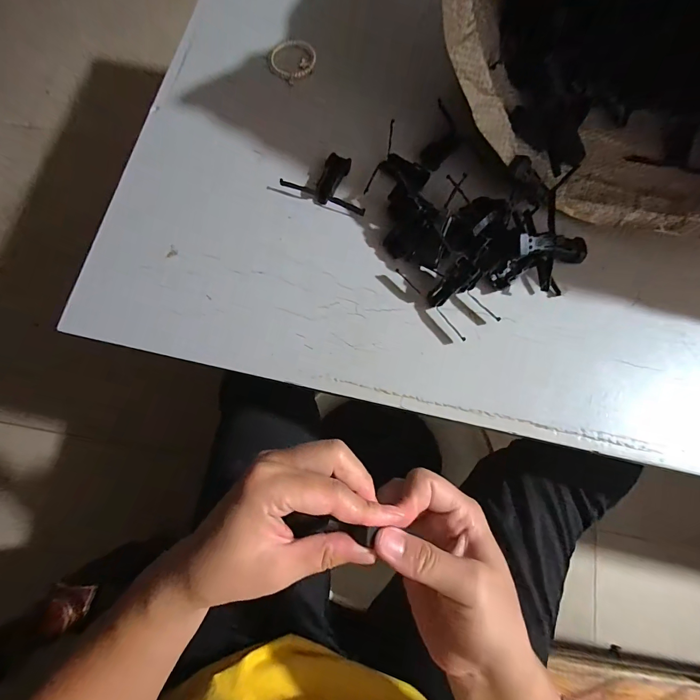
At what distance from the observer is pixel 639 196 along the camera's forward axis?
0.338 m

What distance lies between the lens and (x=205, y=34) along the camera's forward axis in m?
0.392

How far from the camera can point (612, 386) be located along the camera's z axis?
12.43 inches

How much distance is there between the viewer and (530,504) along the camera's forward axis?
382 millimetres

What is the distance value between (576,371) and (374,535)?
0.227 meters

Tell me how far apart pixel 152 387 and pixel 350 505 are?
0.519m

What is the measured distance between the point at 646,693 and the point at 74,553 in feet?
2.628

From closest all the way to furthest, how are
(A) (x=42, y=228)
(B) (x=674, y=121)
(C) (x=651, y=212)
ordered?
(C) (x=651, y=212) → (B) (x=674, y=121) → (A) (x=42, y=228)

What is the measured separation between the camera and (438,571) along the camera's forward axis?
0.193 m

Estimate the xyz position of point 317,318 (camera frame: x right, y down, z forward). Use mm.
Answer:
(-29, -28, 325)

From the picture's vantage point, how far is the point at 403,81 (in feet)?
1.388

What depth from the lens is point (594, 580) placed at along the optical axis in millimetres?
773

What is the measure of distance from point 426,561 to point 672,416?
0.870 ft

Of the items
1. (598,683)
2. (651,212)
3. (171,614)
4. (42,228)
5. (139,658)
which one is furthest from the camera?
(42,228)

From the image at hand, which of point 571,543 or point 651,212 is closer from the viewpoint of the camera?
point 651,212

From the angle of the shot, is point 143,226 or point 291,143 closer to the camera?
point 143,226

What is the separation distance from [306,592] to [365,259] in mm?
354

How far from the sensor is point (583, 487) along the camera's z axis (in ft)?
1.297

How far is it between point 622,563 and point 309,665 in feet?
2.950

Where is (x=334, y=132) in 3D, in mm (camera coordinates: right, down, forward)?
(-17, -242, 409)

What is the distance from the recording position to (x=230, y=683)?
12.24 inches

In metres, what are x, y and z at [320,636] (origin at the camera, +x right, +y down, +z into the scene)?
(-0.032, 0.311, 0.399)

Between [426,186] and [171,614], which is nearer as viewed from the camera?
[171,614]
